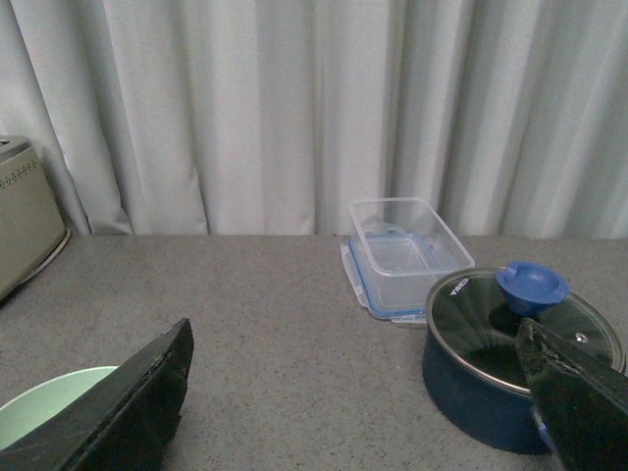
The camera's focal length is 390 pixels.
Q: Ignoring left-right and up-down, how far ahead of the fingers along the tool axis is the green bowl seen at (35,406)?
A: 5.5 in
Q: left/right distance from the fingertips to the green bowl seen at (35,406)
A: Left 9.8 in
Q: How far vertically does the green bowl seen at (35,406) sit from the gripper's forward line, in the gripper's own frame?
A: Down 8.7 in
